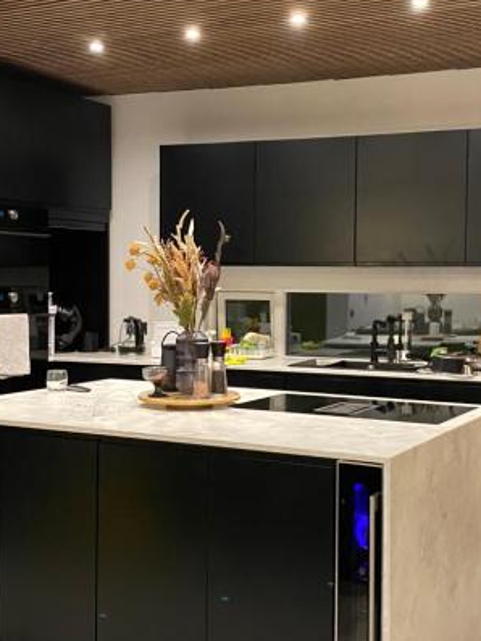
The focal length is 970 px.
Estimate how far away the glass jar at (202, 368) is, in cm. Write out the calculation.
Edge pixels: (201, 336), (201, 400)
Actual size ≈ 23.7 cm
Apparent size = 400 - 336 = 64 px
Distance from the camera = focal length × actual size / apparent size = 970 × 23.7 / 64 = 359.2 cm
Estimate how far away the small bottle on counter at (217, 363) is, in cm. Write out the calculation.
Edge pixels: (218, 339), (218, 395)
Actual size ≈ 21.2 cm
Apparent size = 395 - 339 = 56 px
Distance from the camera = focal length × actual size / apparent size = 970 × 21.2 / 56 = 367.2 cm
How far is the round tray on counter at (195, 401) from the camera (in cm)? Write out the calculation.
Edge pixels: (138, 402), (237, 401)
Actual size ≈ 36.3 cm
Apparent size = √((237 - 138)² + (402 - 401)²) = 99 px
Distance from the camera = focal length × actual size / apparent size = 970 × 36.3 / 99 = 355.7 cm
